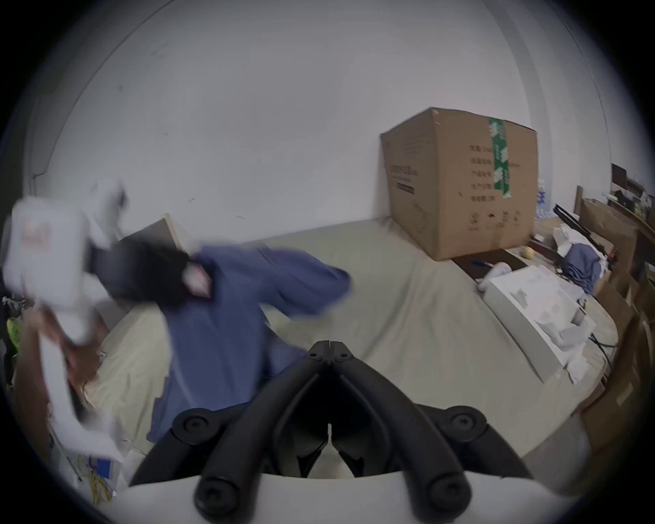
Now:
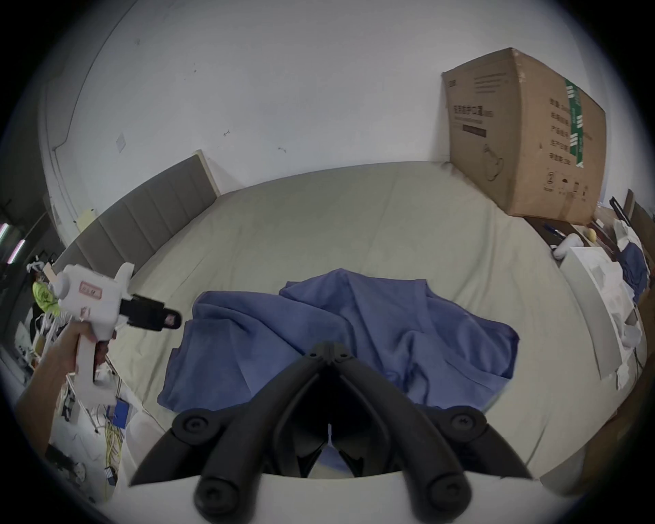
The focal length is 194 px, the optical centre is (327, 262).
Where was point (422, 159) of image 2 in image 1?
[365, 217]
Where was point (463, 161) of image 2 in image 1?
[400, 215]
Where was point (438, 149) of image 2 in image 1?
[379, 206]
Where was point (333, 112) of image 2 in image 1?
[284, 181]
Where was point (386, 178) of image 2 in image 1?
[329, 242]
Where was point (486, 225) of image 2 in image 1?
[410, 277]
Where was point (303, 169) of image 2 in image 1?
[260, 235]
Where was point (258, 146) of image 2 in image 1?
[219, 213]
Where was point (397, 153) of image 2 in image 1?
[342, 214]
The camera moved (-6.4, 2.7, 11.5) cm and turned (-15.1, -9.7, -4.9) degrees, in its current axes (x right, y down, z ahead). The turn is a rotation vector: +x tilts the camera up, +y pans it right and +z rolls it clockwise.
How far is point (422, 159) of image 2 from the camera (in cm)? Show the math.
Match in image 1: (365, 217)
Lens distortion: too large to triangulate
Depth ≈ 87.6 cm
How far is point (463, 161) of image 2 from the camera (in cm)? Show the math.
Match in image 1: (400, 215)
Lens distortion: too large to triangulate
Depth ≈ 66.0 cm
